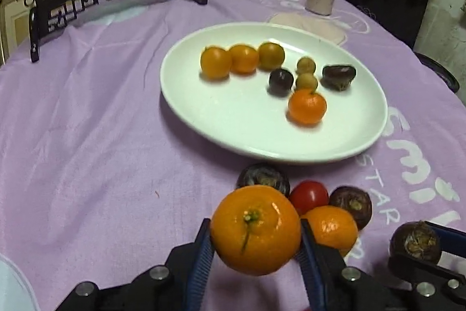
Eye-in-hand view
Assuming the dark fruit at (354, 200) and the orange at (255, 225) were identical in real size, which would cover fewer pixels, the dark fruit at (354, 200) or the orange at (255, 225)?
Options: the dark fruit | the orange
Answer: the dark fruit
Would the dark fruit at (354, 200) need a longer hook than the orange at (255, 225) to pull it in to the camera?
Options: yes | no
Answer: yes
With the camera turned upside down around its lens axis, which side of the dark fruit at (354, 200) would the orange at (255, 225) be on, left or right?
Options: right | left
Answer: right
